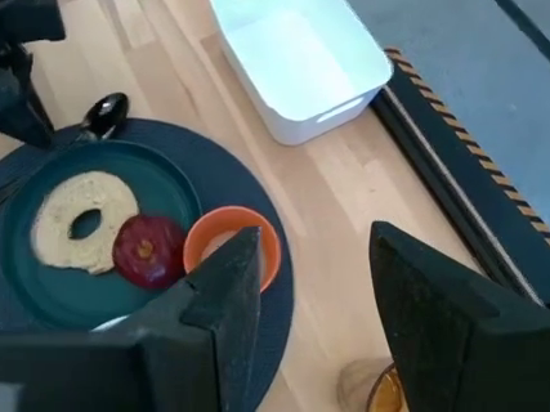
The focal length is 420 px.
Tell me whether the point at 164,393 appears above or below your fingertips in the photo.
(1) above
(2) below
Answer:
2
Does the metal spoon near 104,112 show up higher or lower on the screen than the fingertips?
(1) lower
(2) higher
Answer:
2
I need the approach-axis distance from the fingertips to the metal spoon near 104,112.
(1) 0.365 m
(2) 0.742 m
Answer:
1
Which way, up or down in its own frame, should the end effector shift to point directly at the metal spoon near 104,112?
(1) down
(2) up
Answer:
1
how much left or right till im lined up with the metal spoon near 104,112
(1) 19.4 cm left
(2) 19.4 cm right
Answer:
1
